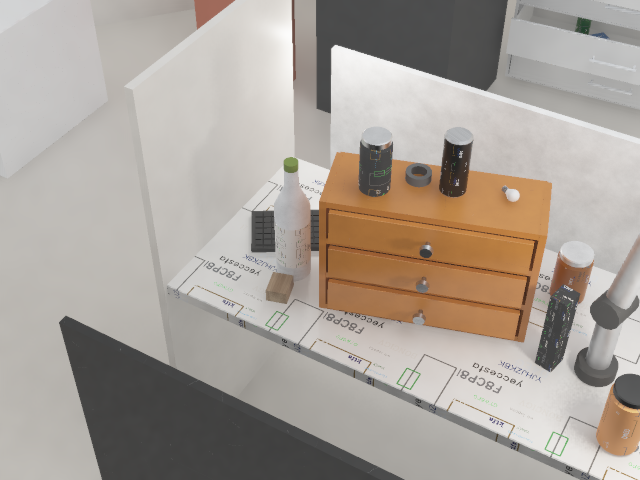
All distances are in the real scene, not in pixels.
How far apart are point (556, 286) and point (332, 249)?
49.4 cm

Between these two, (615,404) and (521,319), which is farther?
(521,319)

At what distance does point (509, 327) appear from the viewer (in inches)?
75.91

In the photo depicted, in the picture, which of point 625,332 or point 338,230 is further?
point 625,332

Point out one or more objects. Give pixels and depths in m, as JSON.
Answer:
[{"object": "bottle", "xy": [292, 225], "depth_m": 1.981}, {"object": "block", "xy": [279, 287], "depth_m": 2.037}]

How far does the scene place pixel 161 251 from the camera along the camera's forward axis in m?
2.016

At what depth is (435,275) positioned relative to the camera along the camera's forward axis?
187.9 cm

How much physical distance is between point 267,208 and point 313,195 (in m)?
0.118

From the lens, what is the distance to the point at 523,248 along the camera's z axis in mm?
1780

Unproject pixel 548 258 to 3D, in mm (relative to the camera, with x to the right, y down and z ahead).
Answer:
(510, 41, 2146)

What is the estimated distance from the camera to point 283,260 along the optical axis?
6.751 ft

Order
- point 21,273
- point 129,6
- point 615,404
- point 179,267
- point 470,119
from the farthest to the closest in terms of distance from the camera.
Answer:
point 129,6
point 21,273
point 470,119
point 179,267
point 615,404

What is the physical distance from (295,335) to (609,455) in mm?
651

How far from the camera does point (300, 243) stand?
2.021 m

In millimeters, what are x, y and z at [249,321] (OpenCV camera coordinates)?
(-147, 170, 2007)

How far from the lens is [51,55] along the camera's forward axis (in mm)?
3309

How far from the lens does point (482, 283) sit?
1.864 metres

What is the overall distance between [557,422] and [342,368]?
42.9 centimetres
